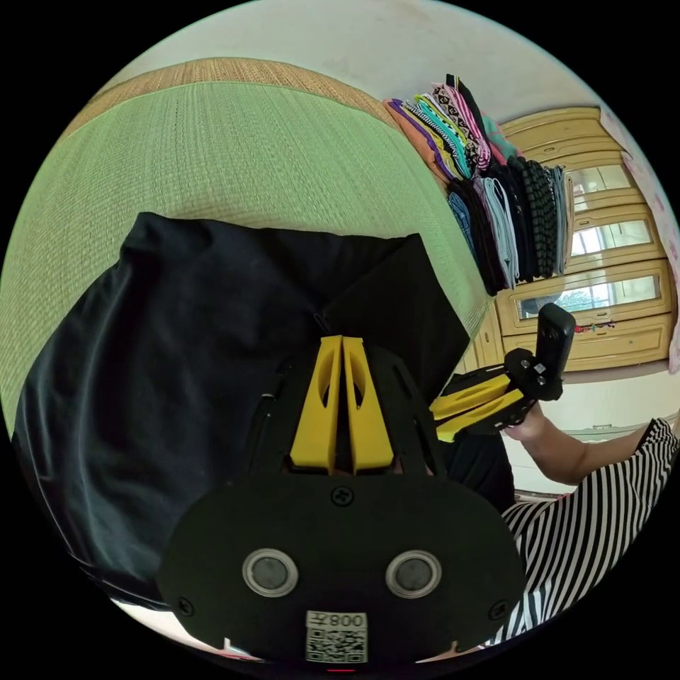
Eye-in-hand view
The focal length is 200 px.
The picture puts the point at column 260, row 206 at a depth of 17 cm.
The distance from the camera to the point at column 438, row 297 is 32 cm.
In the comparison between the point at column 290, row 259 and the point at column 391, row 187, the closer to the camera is the point at column 290, row 259.
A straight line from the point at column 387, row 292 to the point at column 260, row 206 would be 18 cm long.
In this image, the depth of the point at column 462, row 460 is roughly 27 cm.
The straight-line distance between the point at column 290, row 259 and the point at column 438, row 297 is 26 cm.
